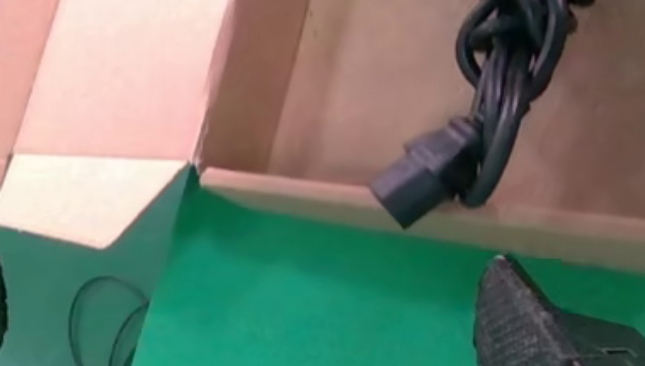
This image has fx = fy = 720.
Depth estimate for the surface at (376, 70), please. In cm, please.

30.9 centimeters

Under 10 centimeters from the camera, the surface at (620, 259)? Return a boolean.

false

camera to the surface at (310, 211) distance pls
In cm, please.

27.8 centimeters

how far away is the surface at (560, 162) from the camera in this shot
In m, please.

0.278 meters

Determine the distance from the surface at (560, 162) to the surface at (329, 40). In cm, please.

10.5 centimeters

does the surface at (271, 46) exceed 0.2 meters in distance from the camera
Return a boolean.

true

